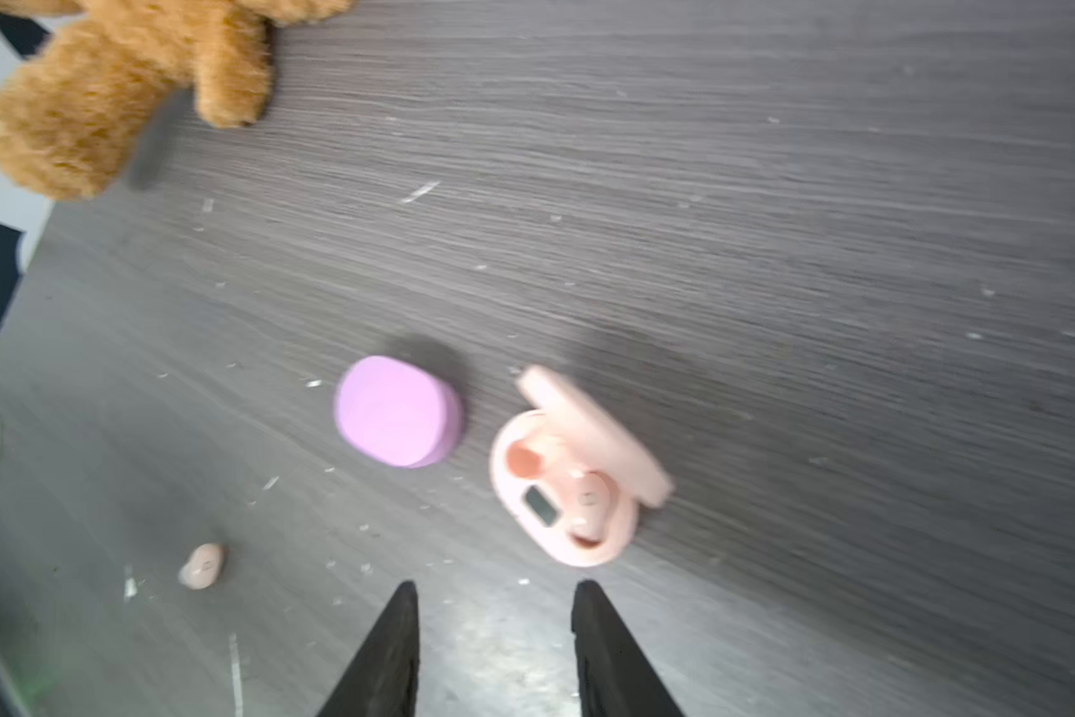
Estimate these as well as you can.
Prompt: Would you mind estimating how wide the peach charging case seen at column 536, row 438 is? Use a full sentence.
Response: The width of the peach charging case seen at column 536, row 438 is 5.9 cm.

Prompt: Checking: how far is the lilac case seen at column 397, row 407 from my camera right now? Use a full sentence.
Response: Looking through the camera, the lilac case seen at column 397, row 407 is about 18.5 cm away.

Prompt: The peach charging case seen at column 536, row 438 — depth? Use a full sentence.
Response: The image puts the peach charging case seen at column 536, row 438 at a depth of 16.6 cm.

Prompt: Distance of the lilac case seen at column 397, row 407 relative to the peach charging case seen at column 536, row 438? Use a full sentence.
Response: The 3D distance between the peach charging case seen at column 536, row 438 and the lilac case seen at column 397, row 407 comes to 6.2 cm.

